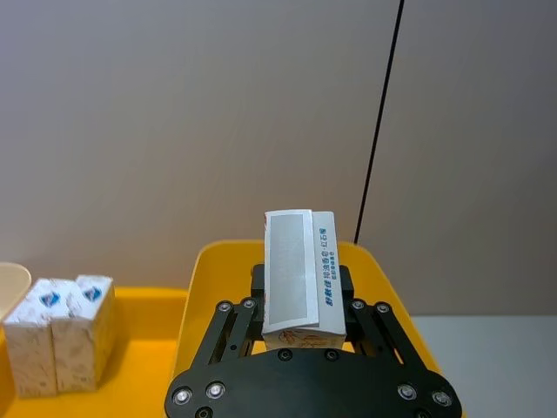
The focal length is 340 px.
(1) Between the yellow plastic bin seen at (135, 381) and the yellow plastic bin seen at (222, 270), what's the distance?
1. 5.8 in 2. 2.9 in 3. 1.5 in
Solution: 1.
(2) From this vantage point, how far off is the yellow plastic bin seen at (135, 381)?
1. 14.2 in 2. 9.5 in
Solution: 1.
